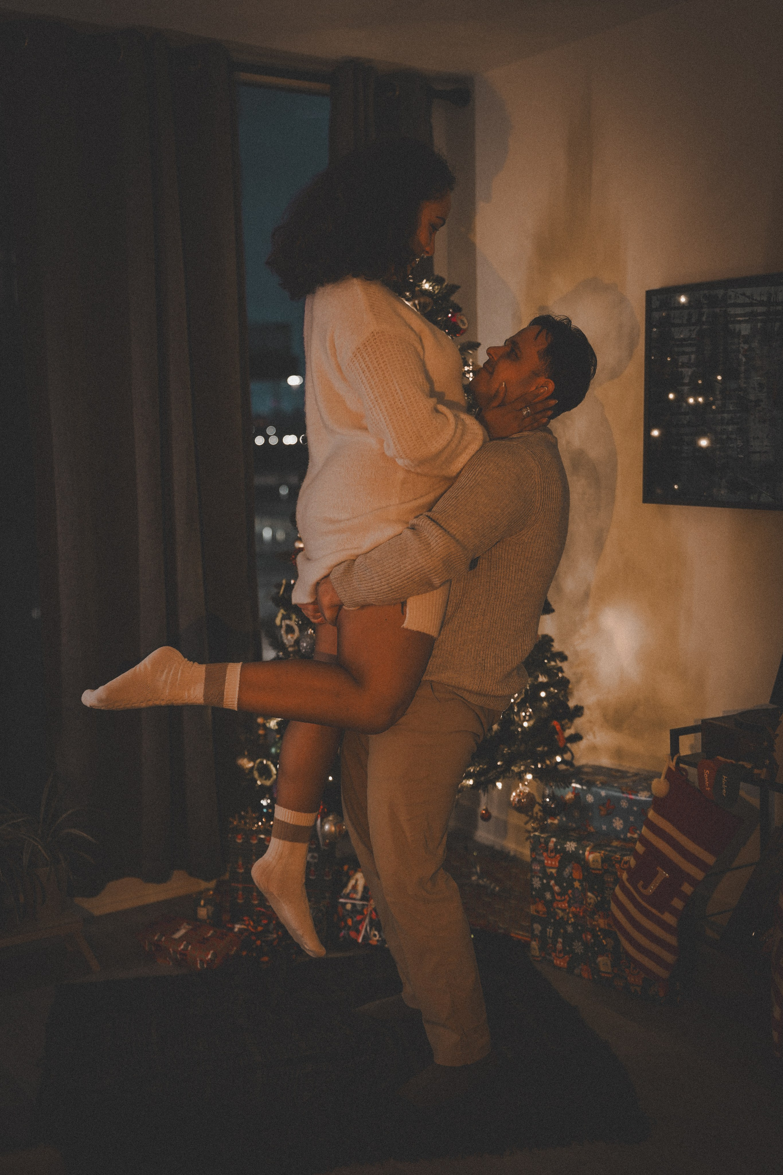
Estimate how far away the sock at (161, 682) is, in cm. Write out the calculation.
Opposite edges: (82, 694), (238, 695)
Real span ≈ 32.8 cm
Span in pixels = sqrt((238 - 82)^2 + (695 - 694)^2) = 156 px
Focal length ≈ 1340 px
Distance = focal length * real span / span in pixels = 1340 * 32.8 / 156 = 281.7 cm
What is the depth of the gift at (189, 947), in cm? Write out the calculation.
Opposite edges: (138, 934), (235, 952)
Real span ≈ 26.2 cm
Span in pixels = sqrt((235 - 138)^2 + (952 - 934)^2) = 99 px
Distance = focal length * real span / span in pixels = 1340 * 26.2 / 99 = 354.6 cm
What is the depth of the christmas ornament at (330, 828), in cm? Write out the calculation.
Opposite edges: (324, 816), (335, 843)
Real span ≈ 7.7 cm
Span in pixels = sqrt((335 - 324)^2 + (843 - 816)^2) = 29 px
Distance = focal length * real span / span in pixels = 1340 * 7.7 / 29 = 355.8 cm
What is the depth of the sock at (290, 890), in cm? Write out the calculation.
Opposite edges: (299, 811), (308, 954)
Real span ≈ 32.1 cm
Span in pixels = sqrt((308 - 299)^2 + (954 - 811)^2) = 143 px
Distance = focal length * real span / span in pixels = 1340 * 32.1 / 143 = 300.8 cm
